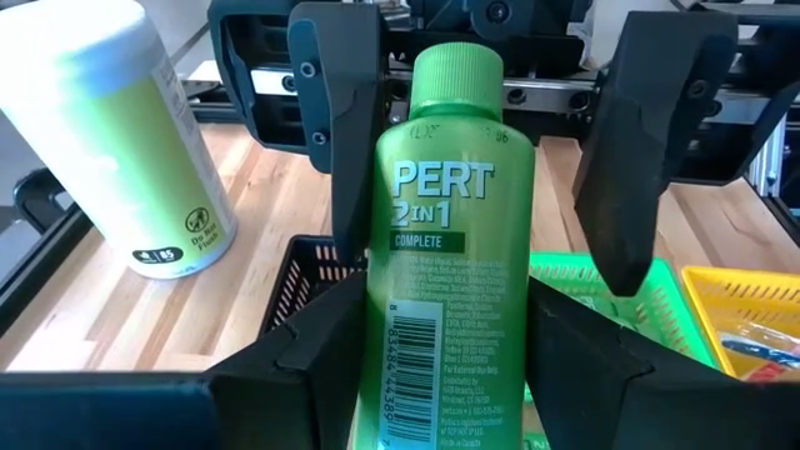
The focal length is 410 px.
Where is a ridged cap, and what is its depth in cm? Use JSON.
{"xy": [459, 66], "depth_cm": 9.6}
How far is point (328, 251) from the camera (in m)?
0.354
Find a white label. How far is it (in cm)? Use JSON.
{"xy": [413, 335], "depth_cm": 8.5}
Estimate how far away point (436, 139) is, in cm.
9.0
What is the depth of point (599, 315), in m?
0.079
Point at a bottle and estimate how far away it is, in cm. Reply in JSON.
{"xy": [443, 376], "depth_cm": 8.3}
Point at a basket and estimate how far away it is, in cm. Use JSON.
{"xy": [738, 295], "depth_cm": 32.3}
